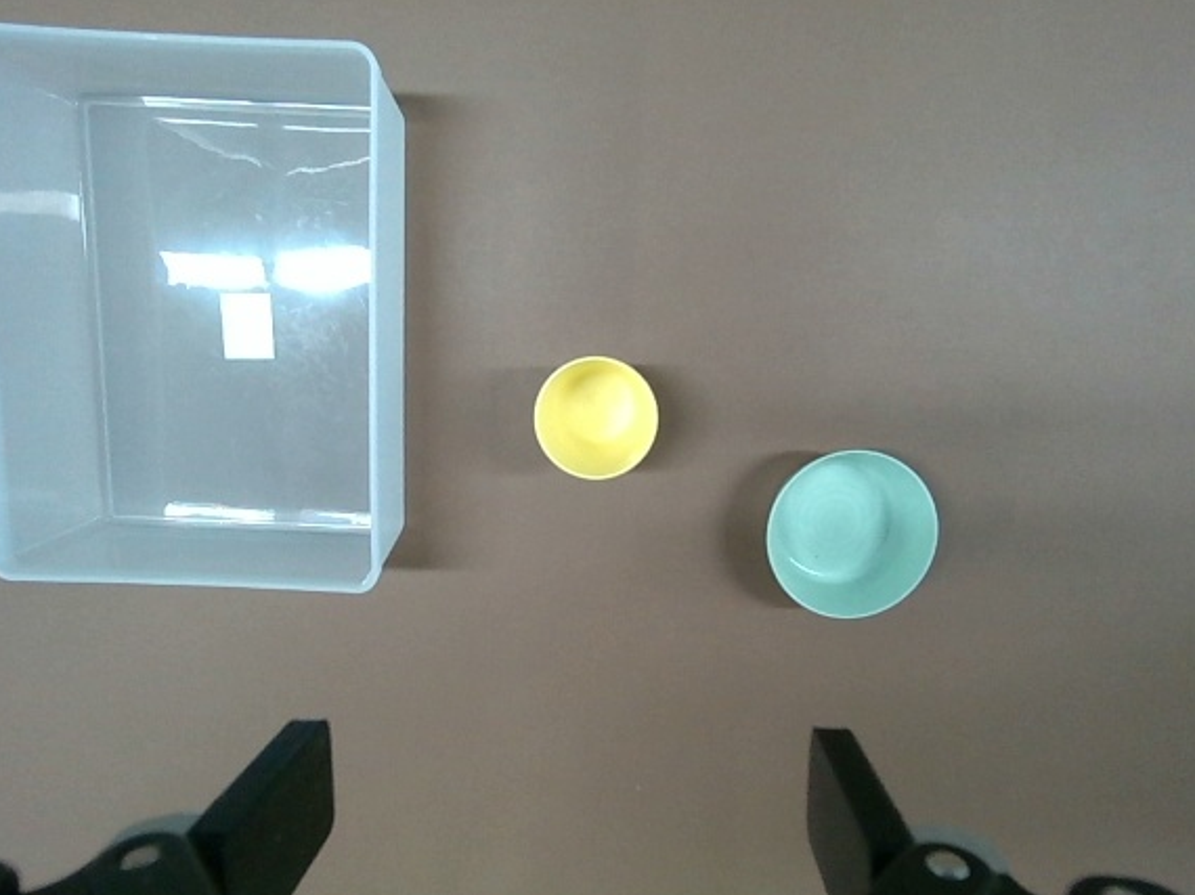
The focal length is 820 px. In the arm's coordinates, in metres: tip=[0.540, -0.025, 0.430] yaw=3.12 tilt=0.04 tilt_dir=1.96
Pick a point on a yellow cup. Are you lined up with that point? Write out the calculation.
Yellow cup: pixel (596, 413)
Going straight down, the gripper lands at: (598, 475)
Error right in the image ≈ -0.001 m
Error up in the image ≈ 0.045 m
Image right, in the arm's axes = (cos(yaw), sin(yaw)) = (cos(3.12), sin(3.12)) = (-1.000, 0.022)
Image up, in the arm's axes = (-sin(yaw), cos(yaw)) = (-0.022, -1.000)
Move = error right × image right + error up × image up = -0.001 × (-1.000, 0.022) + 0.045 × (-0.022, -1.000) = (0.000, -0.045) m
Goal = tip + move = (0.540, -0.025) + (0.000, -0.045) = (0.540, -0.070) m
Distance to move = √(0.000² + (-0.045)²) = 0.045 m
Lined up (within 0.02 m)? 0.045 ≥ 0.02, so no
